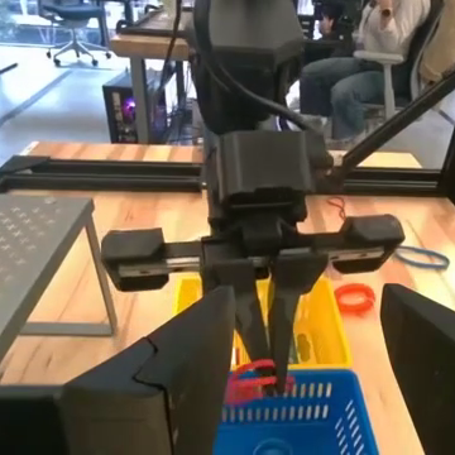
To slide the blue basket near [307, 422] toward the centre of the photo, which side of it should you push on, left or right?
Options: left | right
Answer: right
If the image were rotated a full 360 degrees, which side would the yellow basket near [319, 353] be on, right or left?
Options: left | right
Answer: right
